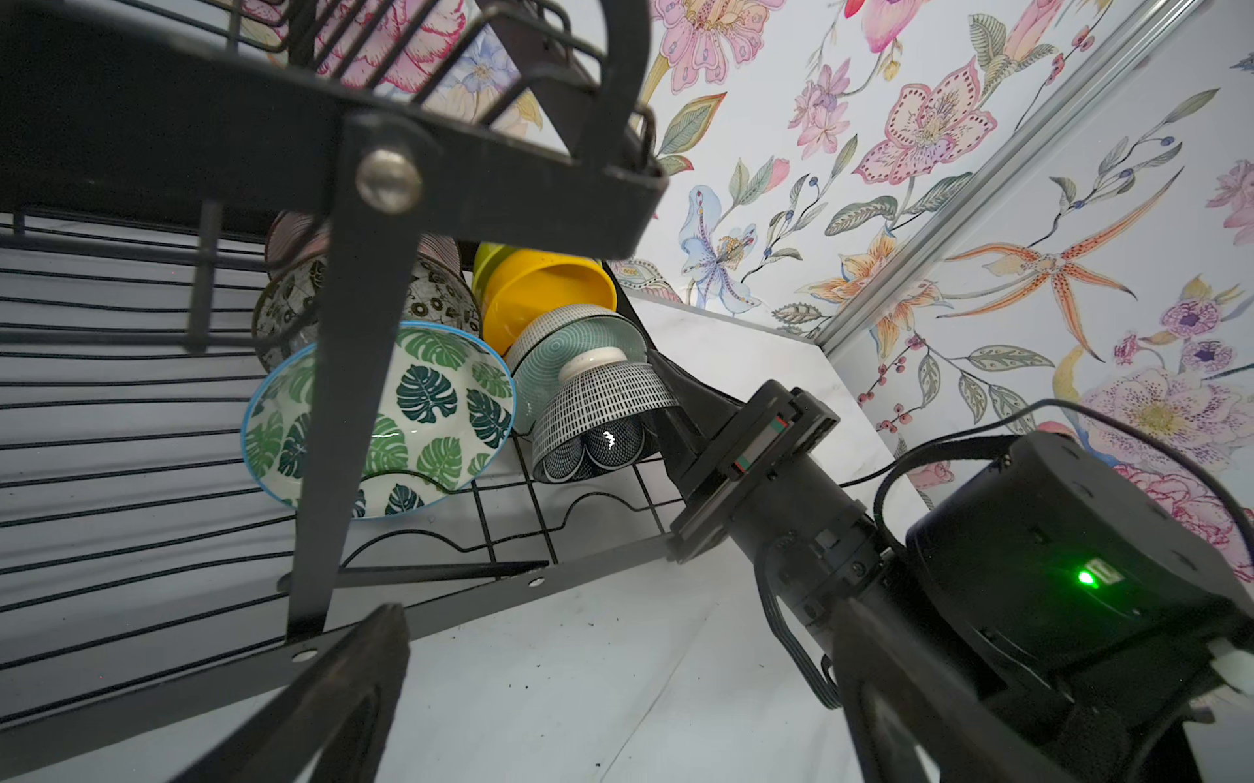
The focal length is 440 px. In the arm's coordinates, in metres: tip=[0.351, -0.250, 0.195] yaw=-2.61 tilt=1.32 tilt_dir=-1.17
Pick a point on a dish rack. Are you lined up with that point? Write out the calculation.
Dish rack: pixel (167, 580)
Where the gripper would land if lowered straight down: (437, 776)
Gap right in the image ≈ -0.139 m
Gap up in the image ≈ 0.057 m
Image right, in the arm's axes = (cos(yaw), sin(yaw)) = (cos(-2.61), sin(-2.61)) = (-0.862, -0.507)
Image up, in the arm's axes = (-sin(yaw), cos(yaw)) = (0.507, -0.862)
Move = gap right * image right + gap up * image up = -0.139 * (-0.862, -0.507) + 0.057 * (0.507, -0.862) = (0.149, 0.021) m
Goal = tip + move = (0.351, -0.250) + (0.149, 0.021) = (0.500, -0.229) m
Distance to move = sqrt(0.149^2 + 0.021^2) = 0.150 m
Lined up (within 0.02 m)? 0.150 >= 0.02, so no
